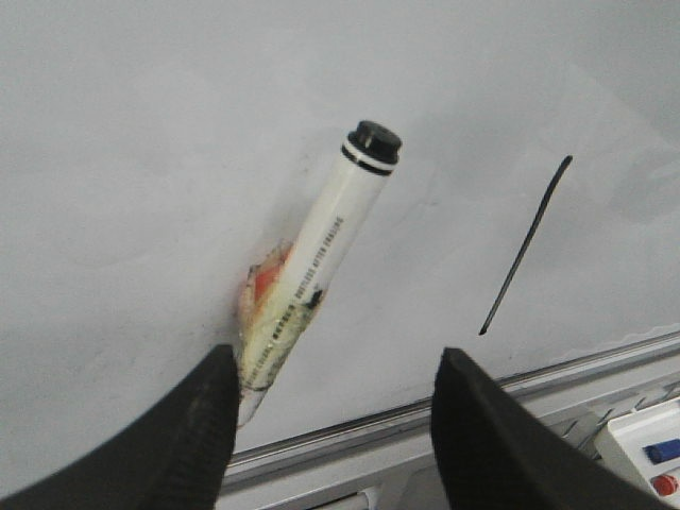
<question>How far forward, along the gripper's axis, is the white marker at <287, 287> from the tips of the jaws?</question>
<answer>4.3 centimetres.</answer>
